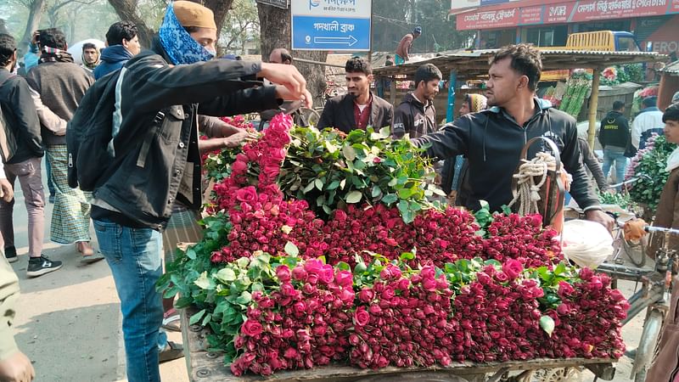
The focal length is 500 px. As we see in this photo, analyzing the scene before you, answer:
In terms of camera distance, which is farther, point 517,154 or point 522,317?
point 517,154

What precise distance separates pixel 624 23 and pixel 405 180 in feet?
93.5

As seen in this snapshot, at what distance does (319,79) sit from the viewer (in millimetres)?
8008

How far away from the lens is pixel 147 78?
2.04 meters

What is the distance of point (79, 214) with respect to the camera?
512cm

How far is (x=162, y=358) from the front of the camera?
346 centimetres

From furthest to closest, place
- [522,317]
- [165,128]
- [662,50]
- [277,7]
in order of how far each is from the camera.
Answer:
[662,50]
[277,7]
[165,128]
[522,317]

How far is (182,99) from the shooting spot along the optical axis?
2.00 metres

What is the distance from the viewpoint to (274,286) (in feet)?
5.85

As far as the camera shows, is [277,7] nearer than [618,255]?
No

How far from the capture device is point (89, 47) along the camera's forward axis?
6922mm

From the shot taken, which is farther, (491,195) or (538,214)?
(491,195)

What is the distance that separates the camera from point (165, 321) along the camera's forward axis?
12.3ft

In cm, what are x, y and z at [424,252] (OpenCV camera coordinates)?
(39, 28, 229)

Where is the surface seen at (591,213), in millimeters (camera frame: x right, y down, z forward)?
(1444, 129, 2877)

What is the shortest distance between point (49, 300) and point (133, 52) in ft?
8.01

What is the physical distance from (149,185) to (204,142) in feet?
1.45

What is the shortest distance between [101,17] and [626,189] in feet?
260

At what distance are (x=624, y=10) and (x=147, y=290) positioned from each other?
28.0 metres

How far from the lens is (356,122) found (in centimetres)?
473

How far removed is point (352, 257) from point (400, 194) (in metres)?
0.36

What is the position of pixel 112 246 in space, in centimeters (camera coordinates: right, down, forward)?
(-108, 27, 239)

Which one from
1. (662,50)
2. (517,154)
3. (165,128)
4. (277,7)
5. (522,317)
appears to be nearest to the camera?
(522,317)
